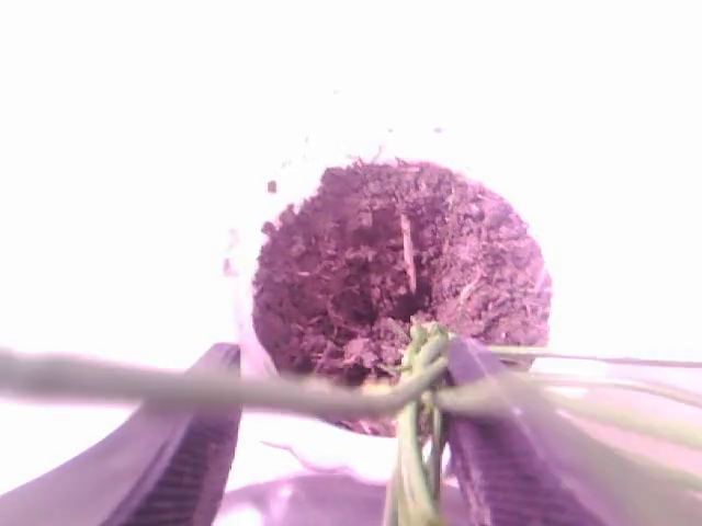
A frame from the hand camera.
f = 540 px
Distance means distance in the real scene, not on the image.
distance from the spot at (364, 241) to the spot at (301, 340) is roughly 0.039 m
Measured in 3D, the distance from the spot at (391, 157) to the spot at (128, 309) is 0.132 m.
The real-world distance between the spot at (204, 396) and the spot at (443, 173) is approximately 0.112 m.
